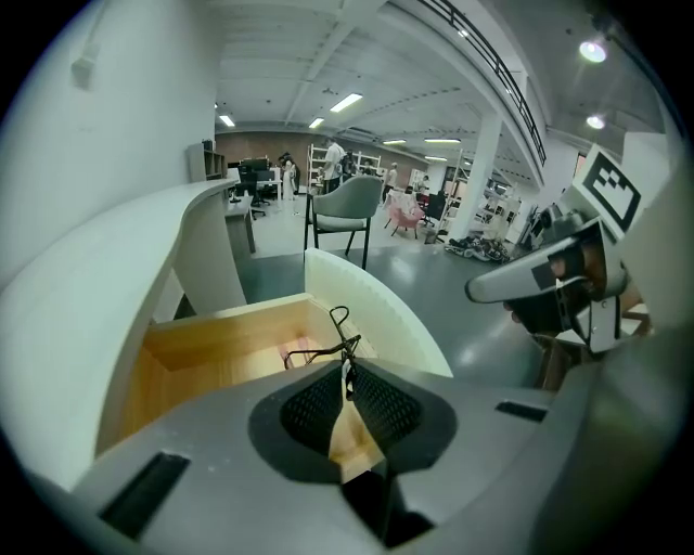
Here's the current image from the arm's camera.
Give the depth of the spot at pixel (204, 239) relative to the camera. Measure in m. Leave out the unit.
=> 0.517
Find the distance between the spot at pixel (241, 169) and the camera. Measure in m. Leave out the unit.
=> 2.533
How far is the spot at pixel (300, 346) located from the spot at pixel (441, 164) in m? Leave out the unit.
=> 7.316
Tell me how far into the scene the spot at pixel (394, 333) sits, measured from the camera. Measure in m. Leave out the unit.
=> 0.153
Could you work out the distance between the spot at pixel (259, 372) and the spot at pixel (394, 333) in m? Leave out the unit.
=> 0.218
